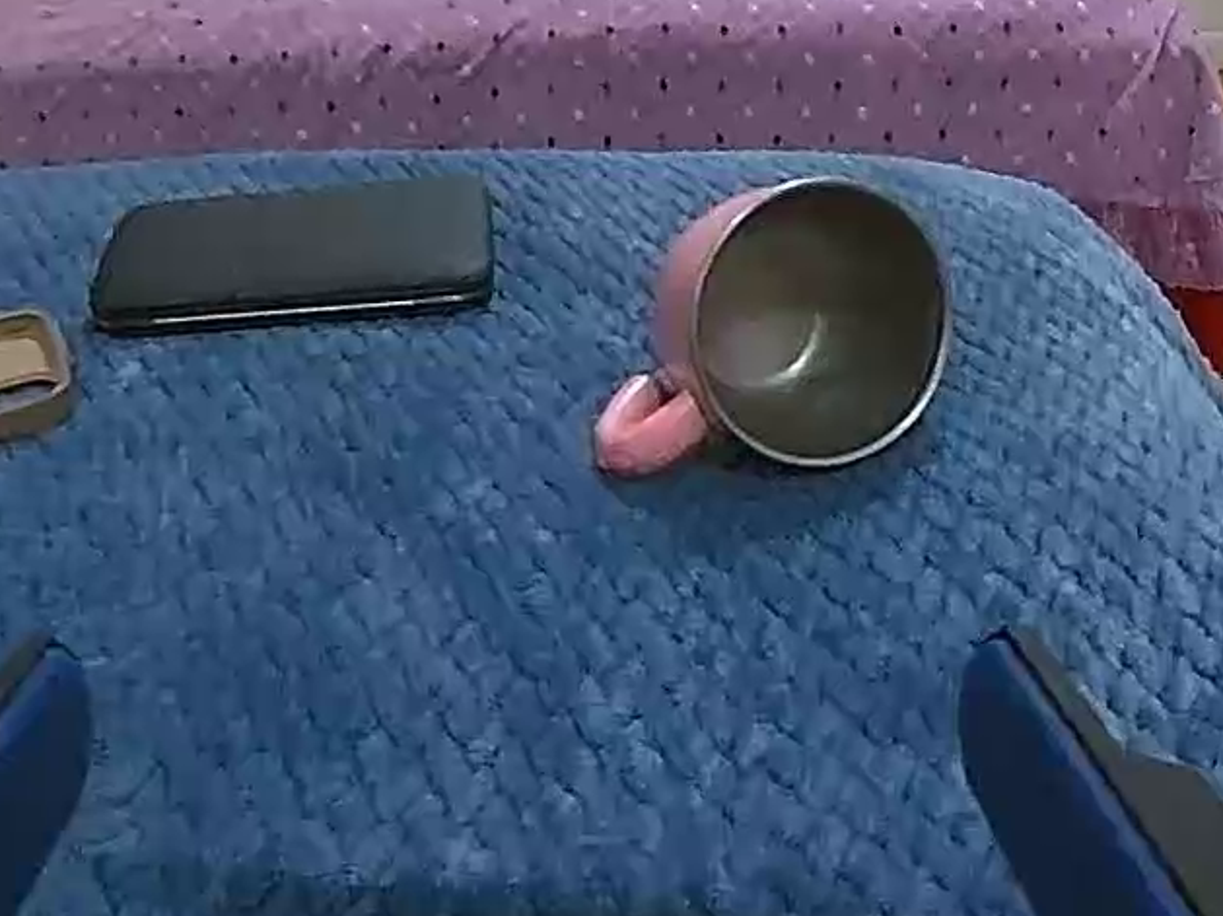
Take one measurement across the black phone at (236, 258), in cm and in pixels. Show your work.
Actual size: about 15.2 cm
Edges: (99, 269), (492, 240)
Size in the image = sqrt((492 - 99)^2 + (269 - 240)^2) = 394 px
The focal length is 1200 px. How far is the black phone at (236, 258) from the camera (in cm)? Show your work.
Distance from the camera = focal length * actual size / size in the image = 1200 * 15.2 / 394 = 46.3 cm
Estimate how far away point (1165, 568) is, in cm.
26.5
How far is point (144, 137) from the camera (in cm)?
108.4
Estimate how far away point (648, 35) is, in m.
1.009
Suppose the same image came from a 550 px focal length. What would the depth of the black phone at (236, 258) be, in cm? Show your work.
Distance from the camera = focal length * actual size / size in the image = 550 * 15.2 / 394 = 21.2 cm
